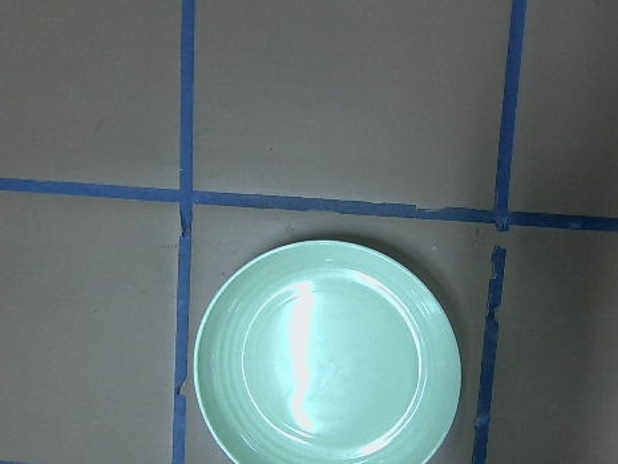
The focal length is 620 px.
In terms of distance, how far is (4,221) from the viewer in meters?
0.521

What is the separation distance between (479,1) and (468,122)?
86mm

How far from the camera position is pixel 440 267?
46.7 cm

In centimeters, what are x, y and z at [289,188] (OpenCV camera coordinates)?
(-1.5, -3.4, 48.1)

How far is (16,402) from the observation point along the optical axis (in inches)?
21.00

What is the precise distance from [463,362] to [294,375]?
134 millimetres

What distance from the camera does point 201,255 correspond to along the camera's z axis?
0.497 metres

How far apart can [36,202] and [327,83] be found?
25.4 centimetres

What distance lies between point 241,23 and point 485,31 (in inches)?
7.15

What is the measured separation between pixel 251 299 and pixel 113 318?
12.0 centimetres

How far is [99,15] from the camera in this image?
494mm

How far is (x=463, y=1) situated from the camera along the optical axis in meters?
0.450

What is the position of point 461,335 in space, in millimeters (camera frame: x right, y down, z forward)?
(118, 80, 468)

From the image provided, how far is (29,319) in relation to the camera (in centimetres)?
52.5

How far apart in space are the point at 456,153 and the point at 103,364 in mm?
333

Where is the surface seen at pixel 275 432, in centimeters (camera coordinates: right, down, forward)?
(-2.7, 16.2, 49.3)

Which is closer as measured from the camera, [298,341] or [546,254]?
[546,254]

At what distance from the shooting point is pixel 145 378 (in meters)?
0.513

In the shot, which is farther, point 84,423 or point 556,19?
point 84,423

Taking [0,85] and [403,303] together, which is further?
[0,85]

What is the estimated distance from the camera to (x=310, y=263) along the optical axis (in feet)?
1.561
